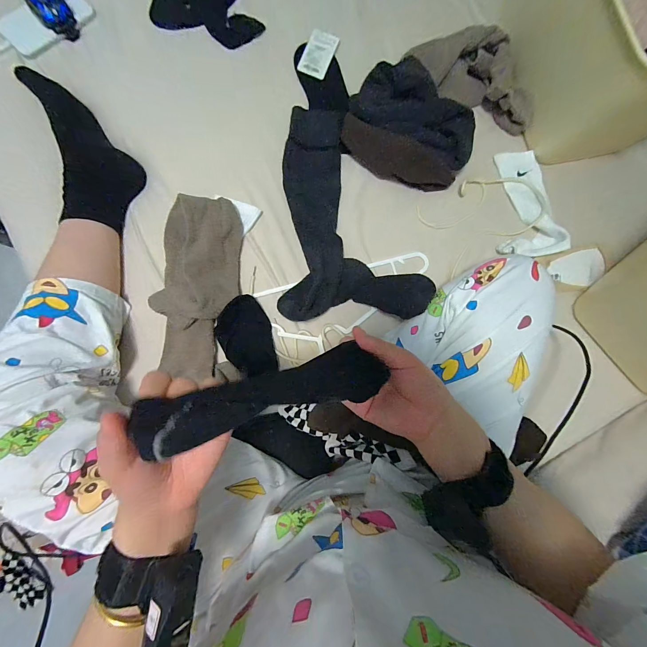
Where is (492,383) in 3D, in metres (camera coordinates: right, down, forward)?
(0.220, 0.078, 0.395)

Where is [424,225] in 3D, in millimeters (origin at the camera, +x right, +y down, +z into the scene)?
(184, -177, 549)

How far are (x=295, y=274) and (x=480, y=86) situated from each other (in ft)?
1.625

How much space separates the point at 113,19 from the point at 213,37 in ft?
0.561

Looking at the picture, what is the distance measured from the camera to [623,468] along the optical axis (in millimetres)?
427

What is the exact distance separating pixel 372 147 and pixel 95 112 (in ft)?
1.600

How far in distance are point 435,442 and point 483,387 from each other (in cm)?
14.7

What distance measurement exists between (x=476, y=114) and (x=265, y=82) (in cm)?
38.6

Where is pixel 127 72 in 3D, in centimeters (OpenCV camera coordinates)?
(-34.5, -44.2, 53.3)

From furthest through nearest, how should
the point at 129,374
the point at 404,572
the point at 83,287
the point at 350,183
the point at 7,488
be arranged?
the point at 350,183, the point at 129,374, the point at 83,287, the point at 7,488, the point at 404,572

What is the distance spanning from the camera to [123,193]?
534 millimetres

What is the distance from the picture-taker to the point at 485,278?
418 millimetres

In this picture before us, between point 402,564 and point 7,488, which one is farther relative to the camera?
point 7,488

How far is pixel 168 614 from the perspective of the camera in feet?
0.721

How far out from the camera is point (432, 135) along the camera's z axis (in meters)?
0.505

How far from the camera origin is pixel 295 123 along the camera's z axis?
53.2 centimetres

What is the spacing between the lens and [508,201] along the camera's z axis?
1.780 feet

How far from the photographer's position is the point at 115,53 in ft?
1.748

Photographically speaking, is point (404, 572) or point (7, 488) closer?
point (404, 572)

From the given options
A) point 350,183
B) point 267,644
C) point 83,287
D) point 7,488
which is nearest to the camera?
point 267,644

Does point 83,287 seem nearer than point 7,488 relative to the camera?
No

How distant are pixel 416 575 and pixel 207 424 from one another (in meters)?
0.197

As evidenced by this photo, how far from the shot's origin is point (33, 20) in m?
0.507
